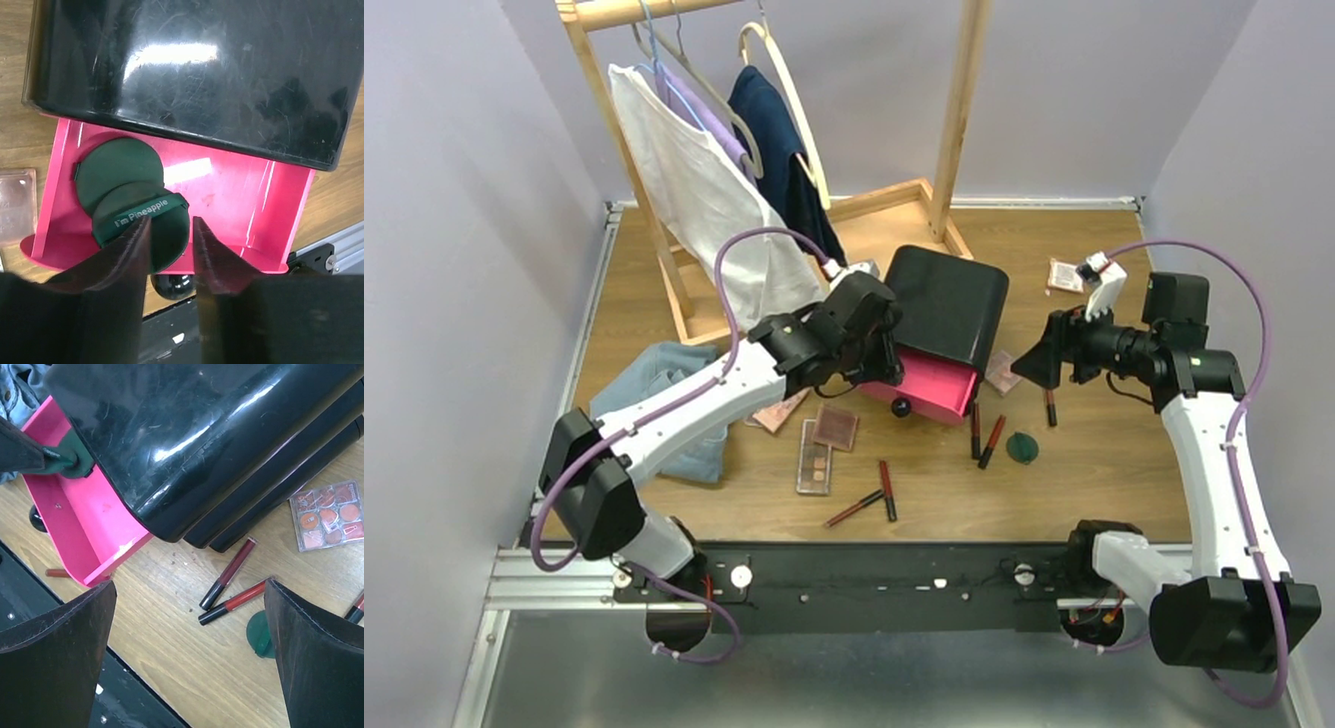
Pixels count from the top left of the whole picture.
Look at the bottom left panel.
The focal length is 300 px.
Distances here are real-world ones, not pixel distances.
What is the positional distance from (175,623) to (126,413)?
10.30 inches

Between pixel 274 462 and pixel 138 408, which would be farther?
pixel 274 462

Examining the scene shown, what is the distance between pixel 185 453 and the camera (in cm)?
18.9

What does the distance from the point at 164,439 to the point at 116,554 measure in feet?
0.300

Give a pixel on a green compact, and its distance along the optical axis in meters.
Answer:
[259,633], 0.331 meters

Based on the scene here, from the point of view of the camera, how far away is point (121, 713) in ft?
1.336

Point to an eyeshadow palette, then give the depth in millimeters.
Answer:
(331,514), 308 millimeters

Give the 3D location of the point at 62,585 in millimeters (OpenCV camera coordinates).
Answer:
(-186, 62, 476)

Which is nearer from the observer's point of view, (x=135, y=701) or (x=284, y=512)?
(x=284, y=512)

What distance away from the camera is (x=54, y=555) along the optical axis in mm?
490

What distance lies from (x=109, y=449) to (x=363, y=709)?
0.678 ft

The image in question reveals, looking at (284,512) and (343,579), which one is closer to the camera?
(343,579)

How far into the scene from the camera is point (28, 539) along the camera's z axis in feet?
1.707

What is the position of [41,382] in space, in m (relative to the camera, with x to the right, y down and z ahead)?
(-0.231, -0.269, 0.502)

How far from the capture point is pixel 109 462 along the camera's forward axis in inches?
8.43

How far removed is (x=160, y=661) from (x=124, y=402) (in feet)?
1.011

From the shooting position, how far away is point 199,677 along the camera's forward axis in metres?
0.364

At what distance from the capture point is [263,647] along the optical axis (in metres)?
0.327

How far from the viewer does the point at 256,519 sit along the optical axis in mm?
313
